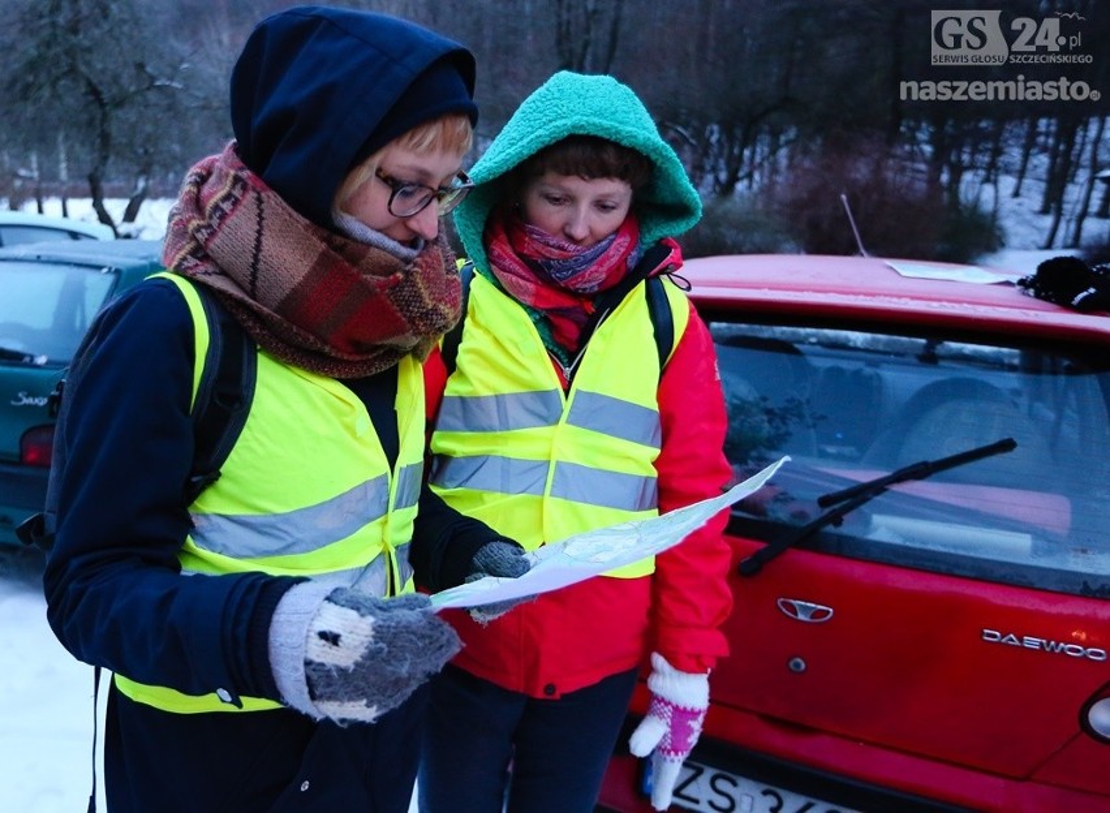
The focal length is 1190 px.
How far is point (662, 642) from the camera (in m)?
1.863
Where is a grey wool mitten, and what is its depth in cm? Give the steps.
Position in the image: (355, 650)
Edges: (270, 656), (459, 645)
Size in pixels = sqrt((459 - 270)^2 + (656 - 645)^2) = 189 px
Physical size: about 19.4 cm
Distance = focal length * physical size / size in pixels = 1190 * 19.4 / 189 = 122.1 cm
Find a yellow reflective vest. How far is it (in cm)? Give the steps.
Position in the image: (304, 493)
Edges: (190, 712), (405, 360)
Size in pixels = sqrt((405 - 190)^2 + (712 - 360)^2) = 412 px
Physical size: about 48.4 cm
Distance = focal length * physical size / size in pixels = 1190 * 48.4 / 412 = 139.8 cm
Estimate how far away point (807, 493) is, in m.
2.151
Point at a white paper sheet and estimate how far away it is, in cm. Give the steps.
Position in the image: (598, 551)
Edges: (437, 609), (788, 457)
Size in pixels = sqrt((788 - 437)^2 + (609 - 457)^2) = 382 px
Physical size: about 45.0 cm
Distance = focal length * physical size / size in pixels = 1190 * 45.0 / 382 = 140.2 cm
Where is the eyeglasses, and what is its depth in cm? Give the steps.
Position in the image: (424, 194)
Edges: (390, 196), (473, 186)
Size in pixels = sqrt((473 - 390)^2 + (196 - 186)^2) = 84 px
Physical size: about 10.3 cm
Distance = focal length * physical size / size in pixels = 1190 * 10.3 / 84 = 145.9 cm
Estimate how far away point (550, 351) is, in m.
1.855
